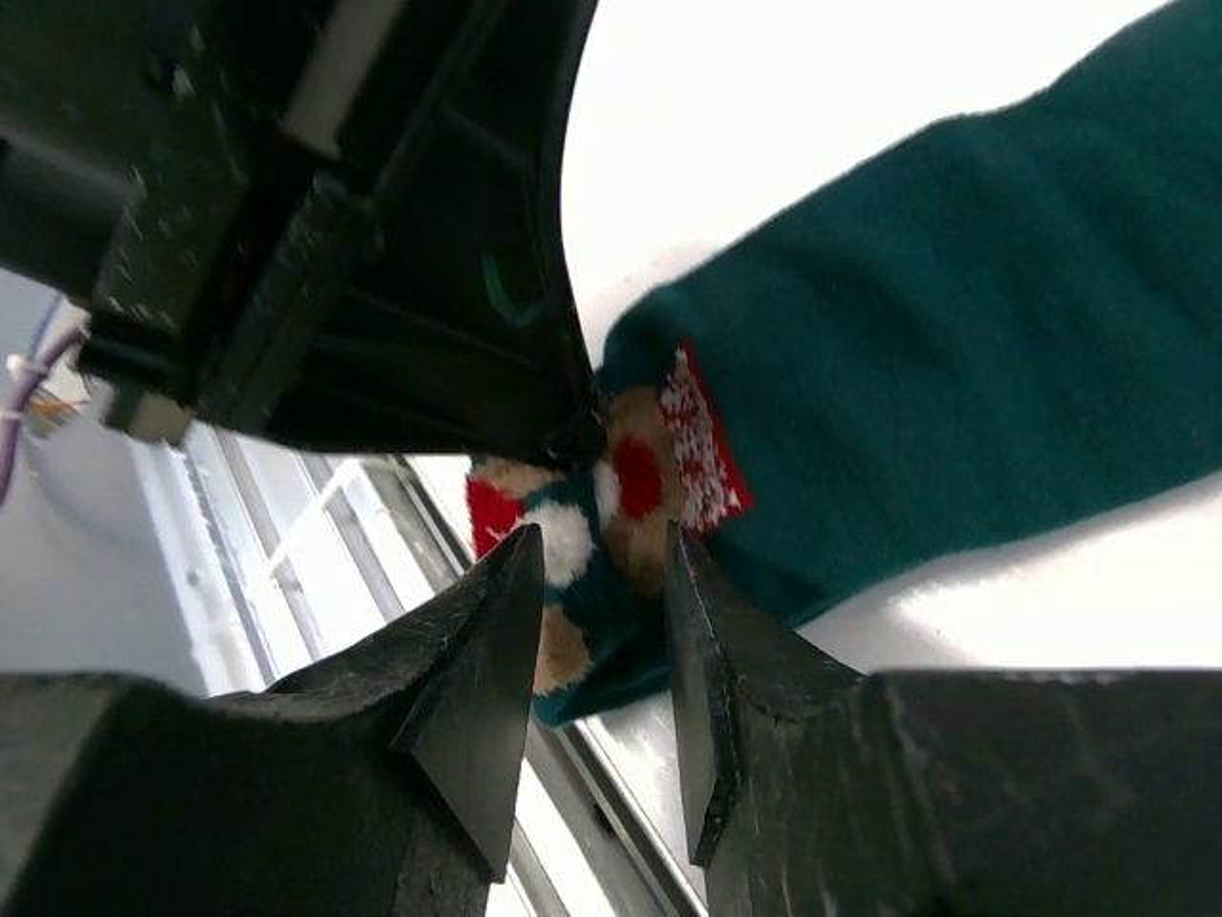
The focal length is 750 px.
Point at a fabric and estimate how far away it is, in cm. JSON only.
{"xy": [961, 354], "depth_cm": 13.8}
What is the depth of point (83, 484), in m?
0.321
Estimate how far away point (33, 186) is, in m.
0.105
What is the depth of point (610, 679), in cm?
15.8
